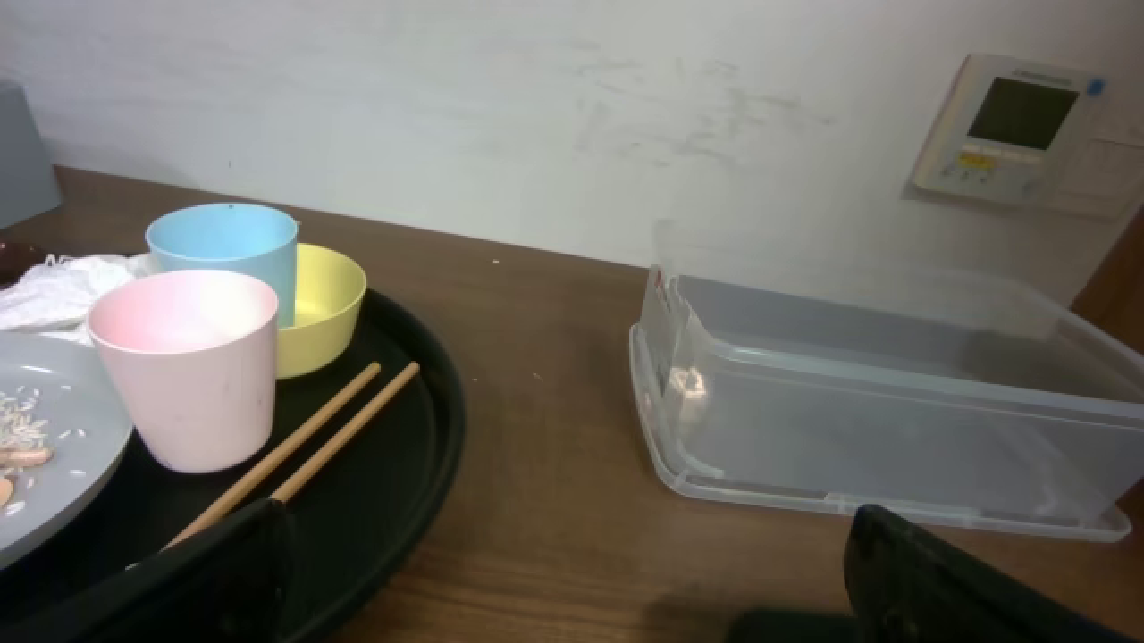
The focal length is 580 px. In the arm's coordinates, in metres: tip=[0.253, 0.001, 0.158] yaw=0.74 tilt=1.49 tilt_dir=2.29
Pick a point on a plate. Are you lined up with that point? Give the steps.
Plate: pixel (54, 377)
Spot straight below the gripper: below the picture
Gap right in the picture ≈ -0.264 m
Gap up in the picture ≈ 0.197 m
Picture right, in the arm's axes = (cos(yaw), sin(yaw)) = (cos(0.74), sin(0.74)) = (0.738, 0.674)
Picture up, in the arm's axes = (-sin(yaw), cos(yaw)) = (-0.674, 0.738)
Move = gap right × picture right + gap up × picture up = -0.264 × (0.738, 0.674) + 0.197 × (-0.674, 0.738) = (-0.328, -0.033) m
New position = tip + move = (0.253, 0.001) + (-0.328, -0.033) = (-0.075, -0.032) m
Length of the move = √((-0.328)² + (-0.033)²) = 0.330 m
Lined up (within 0.02 m)? 0.330 ≥ 0.02, so no
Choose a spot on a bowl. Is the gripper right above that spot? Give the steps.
Bowl: pixel (331, 275)
Spot straight below the gripper: below the picture
Gap right in the picture ≈ -0.151 m
Gap up in the picture ≈ 0.310 m
Picture right, in the arm's axes = (cos(yaw), sin(yaw)) = (cos(0.74), sin(0.74)) = (0.738, 0.674)
Picture up, in the arm's axes = (-sin(yaw), cos(yaw)) = (-0.674, 0.738)
Move = gap right × picture right + gap up × picture up = -0.151 × (0.738, 0.674) + 0.310 × (-0.674, 0.738) = (-0.320, 0.127) m
New position = tip + move = (0.253, 0.001) + (-0.320, 0.127) = (-0.067, 0.128) m
Length of the move = √((-0.320)² + 0.127²) = 0.344 m
Lined up (within 0.02 m)? 0.344 ≥ 0.02, so no
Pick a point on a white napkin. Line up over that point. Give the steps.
White napkin: pixel (45, 304)
Spot straight below the gripper: below the picture
Gap right in the picture ≈ -0.287 m
Gap up in the picture ≈ 0.230 m
Picture right, in the arm's axes = (cos(yaw), sin(yaw)) = (cos(0.74), sin(0.74)) = (0.738, 0.674)
Picture up, in the arm's axes = (-sin(yaw), cos(yaw)) = (-0.674, 0.738)
Move = gap right × picture right + gap up × picture up = -0.287 × (0.738, 0.674) + 0.230 × (-0.674, 0.738) = (-0.367, -0.024) m
New position = tip + move = (0.253, 0.001) + (-0.367, -0.024) = (-0.114, -0.023) m
Length of the move = √((-0.367)² + (-0.024)²) = 0.368 m
Lined up to begin with (within 0.02 m)? 0.368 ≥ 0.02, so no
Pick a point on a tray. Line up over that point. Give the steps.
Tray: pixel (367, 506)
Spot straight below the gripper: below the picture
Gap right in the picture ≈ -0.075 m
Gap up in the picture ≈ 0.143 m
Picture right, in the arm's axes = (cos(yaw), sin(yaw)) = (cos(0.74), sin(0.74)) = (0.738, 0.674)
Picture up, in the arm's axes = (-sin(yaw), cos(yaw)) = (-0.674, 0.738)
Move = gap right × picture right + gap up × picture up = -0.075 × (0.738, 0.674) + 0.143 × (-0.674, 0.738) = (-0.152, 0.055) m
New position = tip + move = (0.253, 0.001) + (-0.152, 0.055) = (0.101, 0.056) m
Length of the move = √((-0.152)² + 0.055²) = 0.162 m
Lined up to begin with (within 0.02 m)? 0.162 ≥ 0.02, so no
